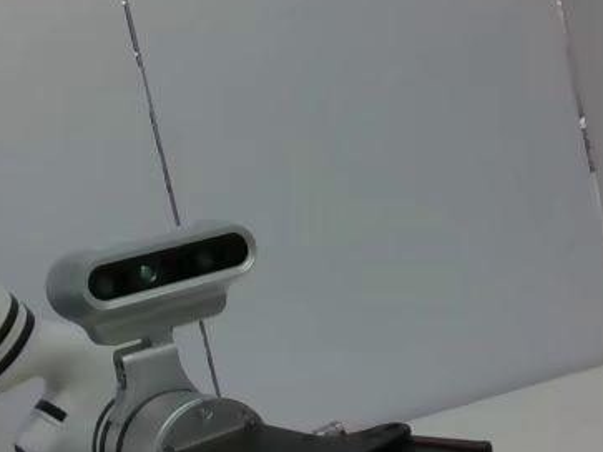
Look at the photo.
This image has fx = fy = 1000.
Operator: depth of the point at (549,25)
Answer in cm. Tell me briefly.
Robot: 96.9 cm from the camera.
Operator: How far from the camera would you say the point at (208,170) is, in cm? Tell me briefly.
Robot: Approximately 89.9 cm.
Operator: How far away from the viewer does the point at (578,175) sit, in cm? Tell me briefly.
Robot: Looks like 98.4 cm.
Operator: Measure how far the point at (208,170) and the point at (341,270) are from each other. Answer in cm. Tell me briefly.
Robot: Roughly 15.5 cm.
Operator: From the camera's point of view, is the point at (382,313) more than 50 cm away? Yes or no?
Robot: yes
